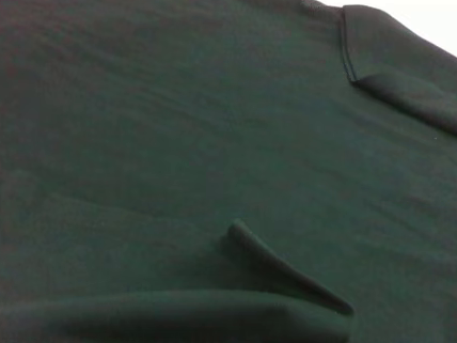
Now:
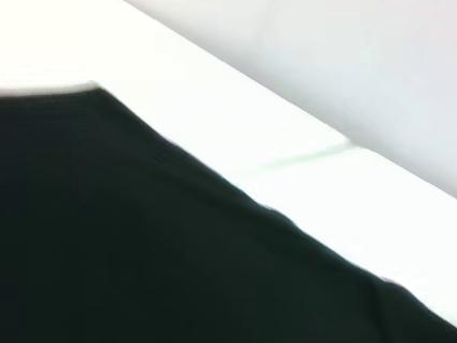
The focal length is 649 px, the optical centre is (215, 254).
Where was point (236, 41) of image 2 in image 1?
out of view
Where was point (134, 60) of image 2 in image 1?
out of view
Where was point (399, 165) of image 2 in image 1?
out of view
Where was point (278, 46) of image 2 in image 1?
out of view
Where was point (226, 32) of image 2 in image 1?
out of view
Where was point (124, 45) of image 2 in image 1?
out of view
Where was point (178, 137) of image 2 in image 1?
out of view
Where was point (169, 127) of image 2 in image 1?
out of view
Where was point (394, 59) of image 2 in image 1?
out of view
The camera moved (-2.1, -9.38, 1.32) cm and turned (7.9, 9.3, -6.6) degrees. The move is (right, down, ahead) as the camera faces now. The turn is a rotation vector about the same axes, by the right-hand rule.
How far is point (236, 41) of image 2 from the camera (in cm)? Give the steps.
Match in image 1: out of view, so can't triangulate
Estimated depth ≈ 103.6 cm
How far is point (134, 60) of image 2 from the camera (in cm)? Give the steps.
Match in image 1: out of view, so can't triangulate
Estimated depth ≈ 88.2 cm
